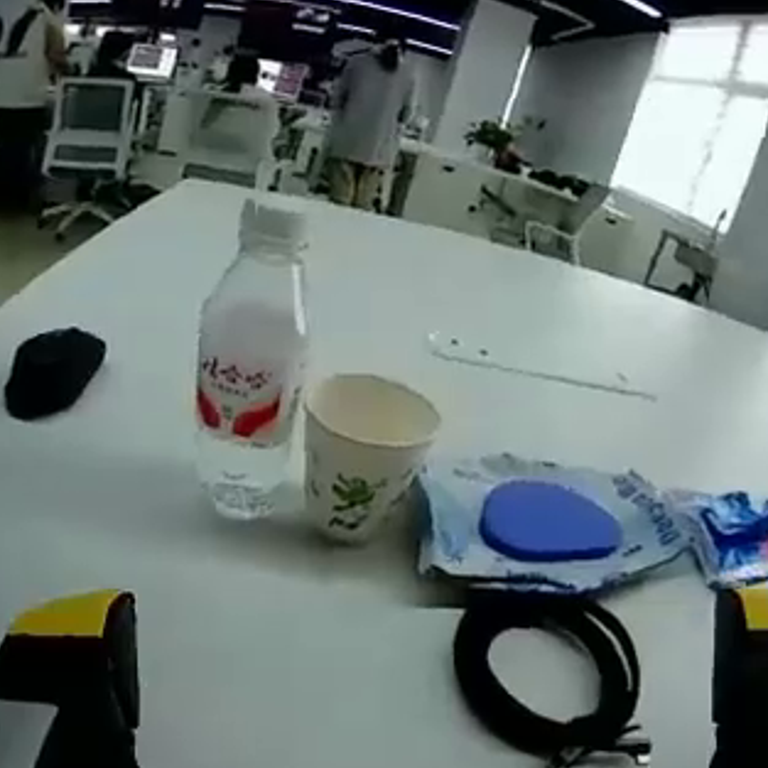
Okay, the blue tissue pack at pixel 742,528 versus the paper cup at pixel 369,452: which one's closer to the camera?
the paper cup
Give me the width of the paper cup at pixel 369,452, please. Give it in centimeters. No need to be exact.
~6 centimeters
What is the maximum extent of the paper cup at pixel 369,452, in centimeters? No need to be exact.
~9 centimeters
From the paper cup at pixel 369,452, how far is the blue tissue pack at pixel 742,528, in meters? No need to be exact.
~0.33 meters
